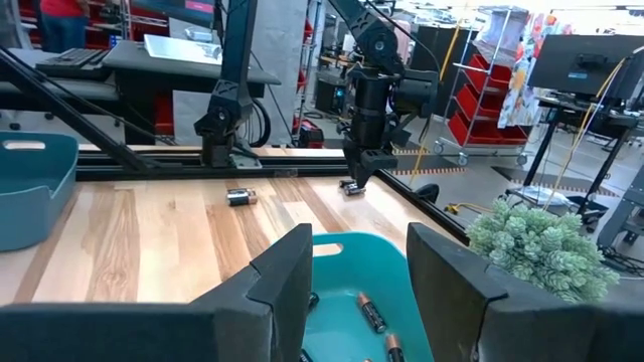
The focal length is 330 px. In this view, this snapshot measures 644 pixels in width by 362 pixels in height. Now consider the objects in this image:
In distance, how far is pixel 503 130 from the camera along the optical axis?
391.0 centimetres

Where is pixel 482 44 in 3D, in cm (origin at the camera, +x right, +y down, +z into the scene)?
(170.4, -150.2, 352.8)

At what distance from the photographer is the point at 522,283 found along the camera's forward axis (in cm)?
6.5

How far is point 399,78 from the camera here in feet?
1.747

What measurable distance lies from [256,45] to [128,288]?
6.736 feet

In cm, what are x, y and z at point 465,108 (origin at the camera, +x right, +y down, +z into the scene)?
(158.4, -84.8, 369.5)

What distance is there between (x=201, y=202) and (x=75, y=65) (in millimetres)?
704

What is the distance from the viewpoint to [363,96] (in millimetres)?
552

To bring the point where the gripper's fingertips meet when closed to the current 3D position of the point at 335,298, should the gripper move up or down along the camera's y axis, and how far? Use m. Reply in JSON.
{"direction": "down", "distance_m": 0.118}

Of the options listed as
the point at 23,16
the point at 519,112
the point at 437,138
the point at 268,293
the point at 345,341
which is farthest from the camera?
the point at 437,138

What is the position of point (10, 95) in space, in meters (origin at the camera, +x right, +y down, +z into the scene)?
(-0.721, -0.201, 0.741)

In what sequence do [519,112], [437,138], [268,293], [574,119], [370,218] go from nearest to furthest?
1. [268,293]
2. [370,218]
3. [574,119]
4. [519,112]
5. [437,138]

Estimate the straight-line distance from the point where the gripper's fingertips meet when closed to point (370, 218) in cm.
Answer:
48.8

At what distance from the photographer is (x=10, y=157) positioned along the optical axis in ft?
1.566

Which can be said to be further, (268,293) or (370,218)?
(370,218)

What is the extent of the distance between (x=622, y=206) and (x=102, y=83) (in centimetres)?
329.5

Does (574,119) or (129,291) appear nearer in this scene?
(129,291)

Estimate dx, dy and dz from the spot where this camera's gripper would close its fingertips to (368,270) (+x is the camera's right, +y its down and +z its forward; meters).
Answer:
(0.040, 0.086, 0.277)

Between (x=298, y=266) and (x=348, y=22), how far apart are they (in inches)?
20.34

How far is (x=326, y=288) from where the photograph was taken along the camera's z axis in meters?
0.387

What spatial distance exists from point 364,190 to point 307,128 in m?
2.101

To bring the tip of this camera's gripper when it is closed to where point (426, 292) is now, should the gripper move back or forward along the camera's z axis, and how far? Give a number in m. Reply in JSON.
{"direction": "back", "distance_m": 0.017}

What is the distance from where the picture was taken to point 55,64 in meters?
0.882

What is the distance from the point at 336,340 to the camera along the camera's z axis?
332 millimetres

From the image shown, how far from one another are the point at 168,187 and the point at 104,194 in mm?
94

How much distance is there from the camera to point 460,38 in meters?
3.673

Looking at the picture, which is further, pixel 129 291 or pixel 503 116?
pixel 503 116
